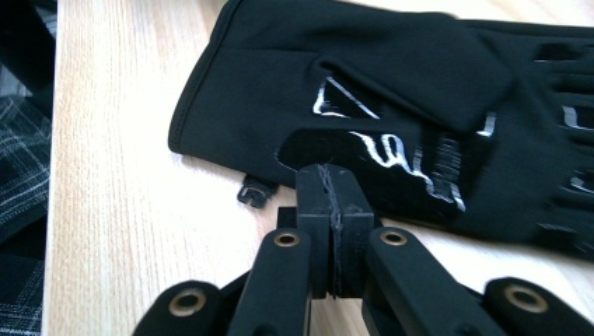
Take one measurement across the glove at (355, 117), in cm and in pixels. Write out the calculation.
Physical span ≈ 14.6 cm
Edge pixels: (182, 98), (574, 141)
Span in pixels = √((574 - 182)² + (141 - 98)²) = 394 px
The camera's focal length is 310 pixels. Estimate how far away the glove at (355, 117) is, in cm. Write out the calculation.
Distance from the camera = focal length × physical span / span in pixels = 310 × 14.6 / 394 = 11.5 cm
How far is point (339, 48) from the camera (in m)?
0.13
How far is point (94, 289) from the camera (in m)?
0.11
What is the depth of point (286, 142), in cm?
11.3
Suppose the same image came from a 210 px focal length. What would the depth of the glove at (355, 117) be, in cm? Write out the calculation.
Distance from the camera = focal length × physical span / span in pixels = 210 × 14.6 / 394 = 7.8 cm
